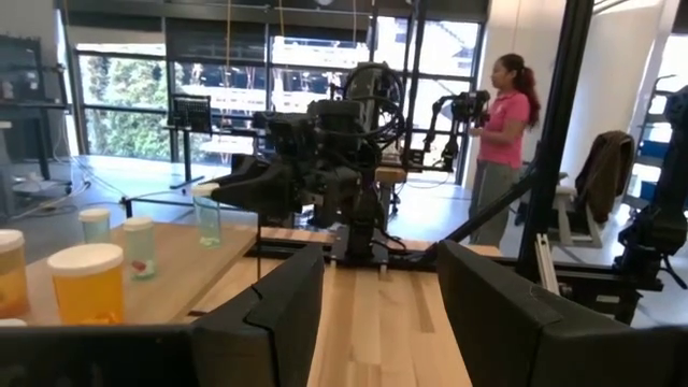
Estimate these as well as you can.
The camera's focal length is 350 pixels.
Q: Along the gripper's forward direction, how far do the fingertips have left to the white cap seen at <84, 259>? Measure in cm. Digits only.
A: 12.1
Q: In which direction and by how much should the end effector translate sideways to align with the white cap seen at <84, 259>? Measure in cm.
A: left by 20.1
